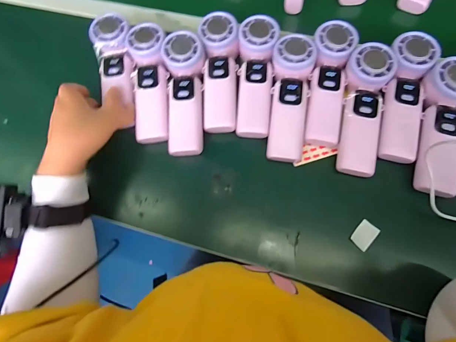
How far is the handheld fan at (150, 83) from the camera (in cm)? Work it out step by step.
Opposite edges: (143, 22), (155, 142)
Actual size ~ 16.3 cm
Size in the image = sqrt((155 - 143)**2 + (142 - 22)**2) = 121 px
Focal length ~ 300 px
Distance = focal length * actual size / size in the image = 300 * 16.3 / 121 = 40.4 cm
